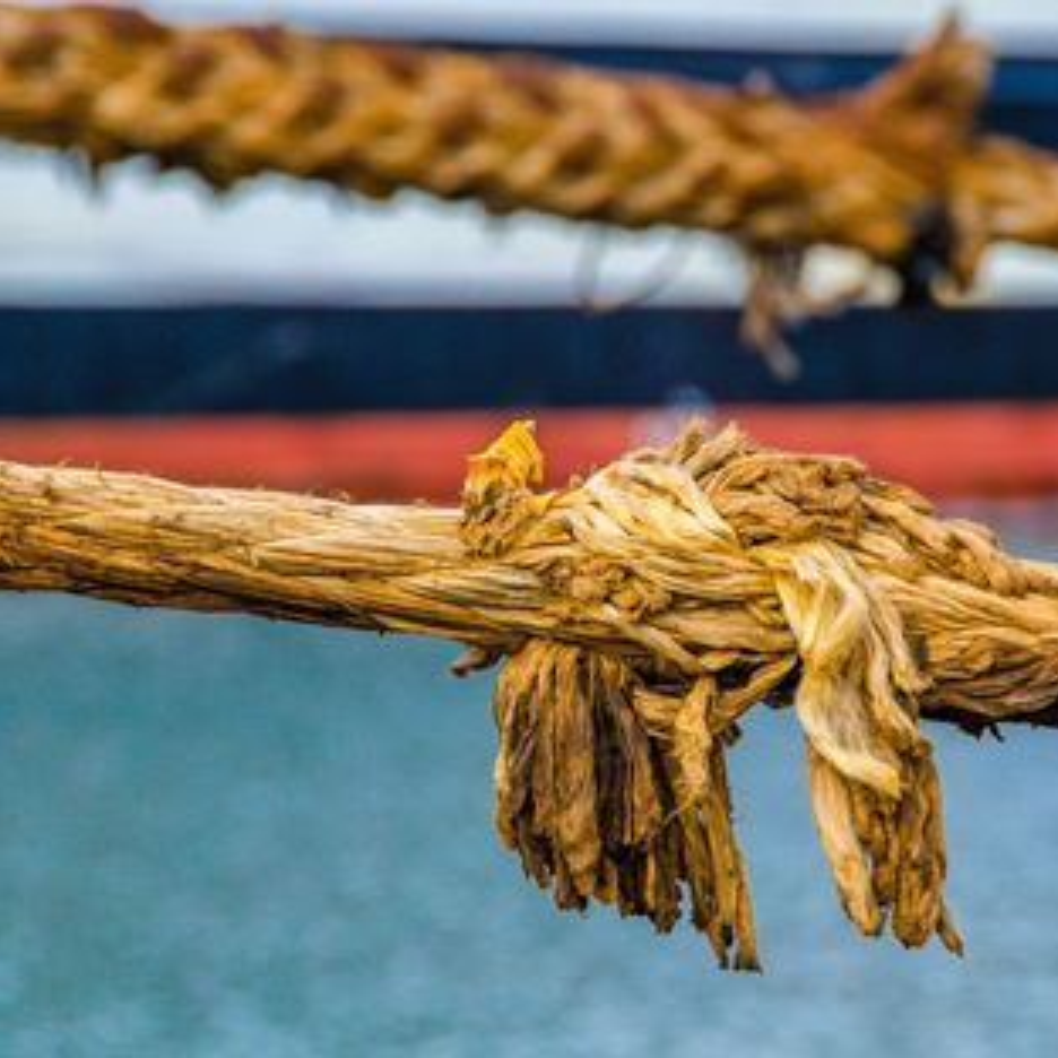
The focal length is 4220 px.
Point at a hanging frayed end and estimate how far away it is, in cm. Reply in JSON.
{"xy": [866, 747], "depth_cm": 181.5}
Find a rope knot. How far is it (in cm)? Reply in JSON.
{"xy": [679, 710], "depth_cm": 187.8}
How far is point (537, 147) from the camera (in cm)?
243.0
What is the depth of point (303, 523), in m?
1.91
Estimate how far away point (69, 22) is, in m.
2.44
